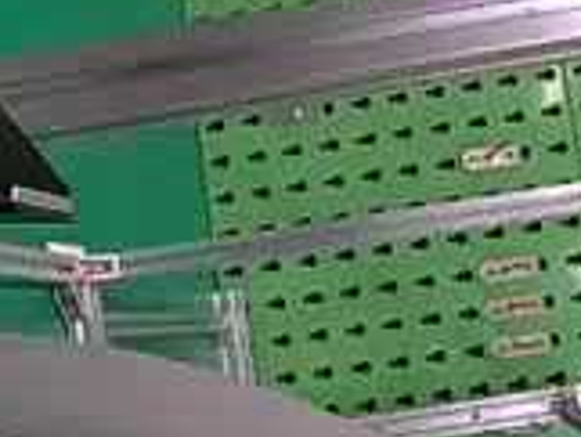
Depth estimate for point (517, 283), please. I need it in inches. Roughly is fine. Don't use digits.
thirty-nine inches
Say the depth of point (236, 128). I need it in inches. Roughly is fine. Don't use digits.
forty-three inches
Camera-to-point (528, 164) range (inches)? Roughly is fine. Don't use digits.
forty inches
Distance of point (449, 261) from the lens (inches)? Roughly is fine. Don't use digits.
forty inches
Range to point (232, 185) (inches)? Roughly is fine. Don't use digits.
forty-two inches
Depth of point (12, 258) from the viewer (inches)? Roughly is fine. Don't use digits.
twenty-two inches
